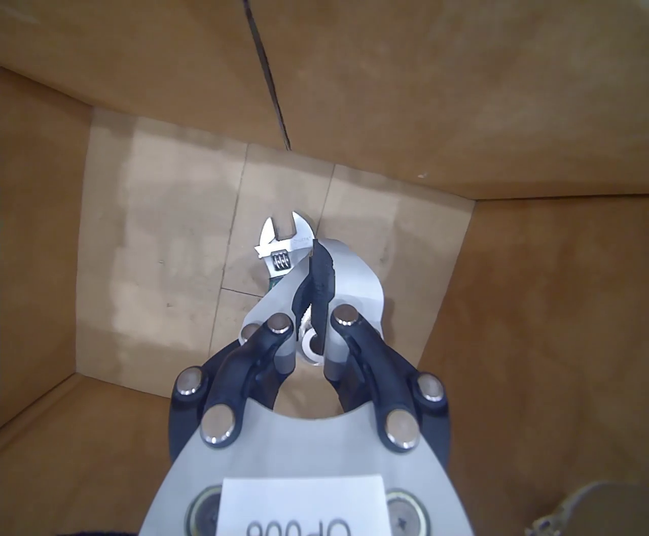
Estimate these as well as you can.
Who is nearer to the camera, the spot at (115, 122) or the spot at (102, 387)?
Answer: spot at (115, 122)
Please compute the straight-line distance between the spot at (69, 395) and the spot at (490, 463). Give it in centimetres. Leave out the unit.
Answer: 29.8
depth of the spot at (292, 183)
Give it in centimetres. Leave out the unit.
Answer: 17.5
